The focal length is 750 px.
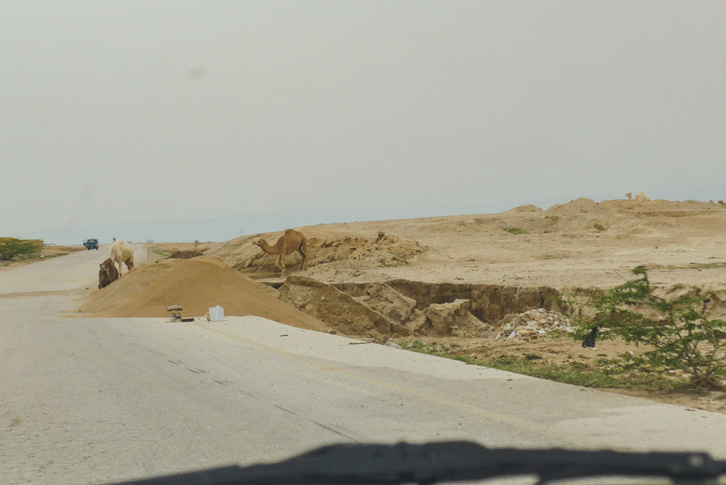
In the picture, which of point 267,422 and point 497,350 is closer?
point 267,422

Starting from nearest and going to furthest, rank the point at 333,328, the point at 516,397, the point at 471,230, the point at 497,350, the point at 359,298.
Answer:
the point at 516,397 < the point at 497,350 < the point at 333,328 < the point at 359,298 < the point at 471,230

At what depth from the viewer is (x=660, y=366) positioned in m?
9.73

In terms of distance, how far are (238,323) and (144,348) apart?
16.6 ft

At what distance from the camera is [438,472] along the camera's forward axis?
7.61ft

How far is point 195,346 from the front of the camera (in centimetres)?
1279

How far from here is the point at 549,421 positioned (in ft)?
21.3

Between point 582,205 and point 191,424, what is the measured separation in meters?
55.1

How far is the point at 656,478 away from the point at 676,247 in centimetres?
3745

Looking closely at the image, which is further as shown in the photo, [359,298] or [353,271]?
[353,271]

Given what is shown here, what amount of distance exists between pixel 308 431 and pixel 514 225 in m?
47.8

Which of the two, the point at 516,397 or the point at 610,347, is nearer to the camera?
the point at 516,397

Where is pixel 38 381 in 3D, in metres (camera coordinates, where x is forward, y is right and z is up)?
(9.10, -3.98, -1.70)

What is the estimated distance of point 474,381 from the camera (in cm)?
880

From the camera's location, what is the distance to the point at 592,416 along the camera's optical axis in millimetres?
6728

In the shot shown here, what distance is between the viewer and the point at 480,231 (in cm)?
5158

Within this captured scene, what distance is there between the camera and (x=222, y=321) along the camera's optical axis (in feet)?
59.2

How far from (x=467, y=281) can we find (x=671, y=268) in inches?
268

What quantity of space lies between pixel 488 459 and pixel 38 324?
17.5 meters

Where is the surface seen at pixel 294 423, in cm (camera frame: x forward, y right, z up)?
(643, -59, -156)

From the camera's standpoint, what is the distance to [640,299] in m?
10.1

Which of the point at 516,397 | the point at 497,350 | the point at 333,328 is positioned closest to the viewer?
the point at 516,397

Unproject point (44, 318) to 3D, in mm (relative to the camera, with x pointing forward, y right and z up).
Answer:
(20083, -8593, -2058)
